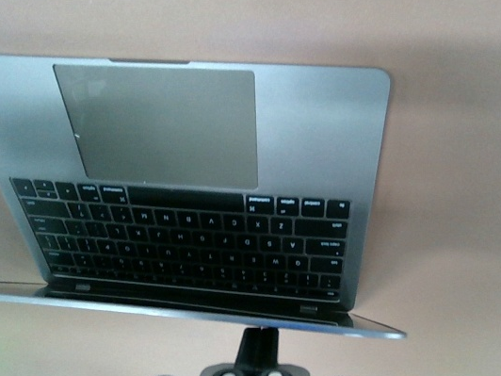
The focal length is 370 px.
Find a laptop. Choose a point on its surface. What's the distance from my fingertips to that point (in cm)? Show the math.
Where the fingertips would meet: pixel (262, 350), depth ≈ 16.4 cm
Laptop: pixel (186, 189), depth ≈ 28.1 cm
Forward = object depth - fingertip depth = 28.1 - 16.4 = 11.7 cm
Right of the fingertips ≈ -6.6 cm
Down from the fingertips ≈ -8.1 cm
Straight-line distance = sqrt(forward^2 + right^2 + down^2) = sqrt(11.7^2 + (-6.6)^2 + (-8.1)^2) = 15.7 cm
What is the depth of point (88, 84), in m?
0.247
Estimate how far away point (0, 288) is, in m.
0.366
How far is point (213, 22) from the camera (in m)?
0.223
